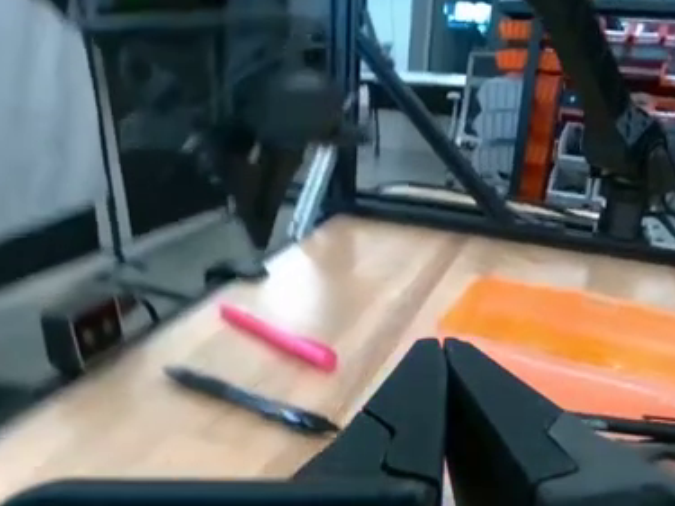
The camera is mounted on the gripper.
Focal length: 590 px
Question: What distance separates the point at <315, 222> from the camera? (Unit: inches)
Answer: 30.0 in

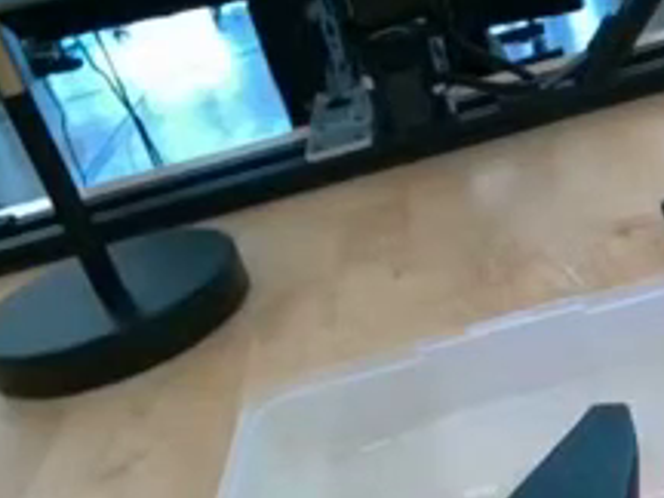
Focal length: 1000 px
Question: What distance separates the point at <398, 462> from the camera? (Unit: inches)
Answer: 15.8 in

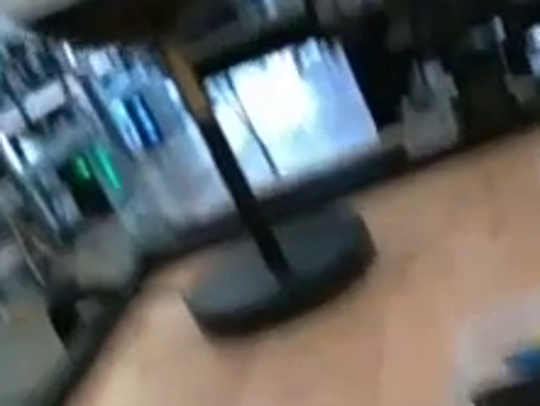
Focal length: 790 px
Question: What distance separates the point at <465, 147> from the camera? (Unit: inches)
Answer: 28.5 in

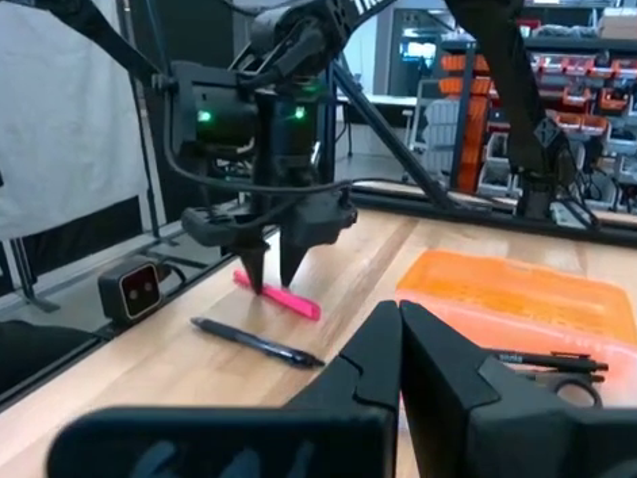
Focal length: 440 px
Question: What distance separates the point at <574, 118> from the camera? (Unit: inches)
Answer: 73.6 in

